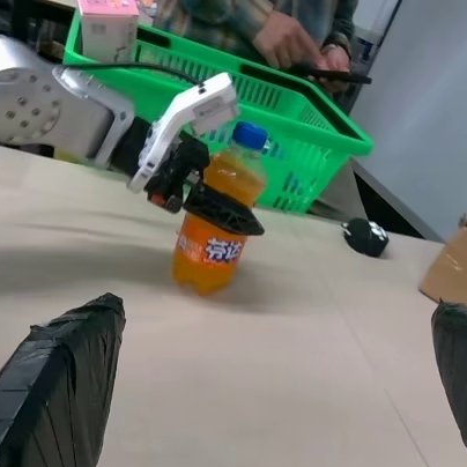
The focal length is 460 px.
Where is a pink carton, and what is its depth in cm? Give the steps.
Location: (108, 20)
Edge pixels: (81, 32), (136, 32)
Size in the image = 136 - 81 = 55 px
True size: about 6.0 cm
Depth = focal length * true size / size in the image = 460 * 6.0 / 55 = 50.2 cm
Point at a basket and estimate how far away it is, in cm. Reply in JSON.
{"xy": [330, 117], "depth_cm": 68.8}
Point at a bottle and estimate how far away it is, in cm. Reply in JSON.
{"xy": [212, 237], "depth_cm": 40.6}
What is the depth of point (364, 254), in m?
0.635
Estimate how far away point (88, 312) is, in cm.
8.8
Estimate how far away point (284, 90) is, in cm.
79.9
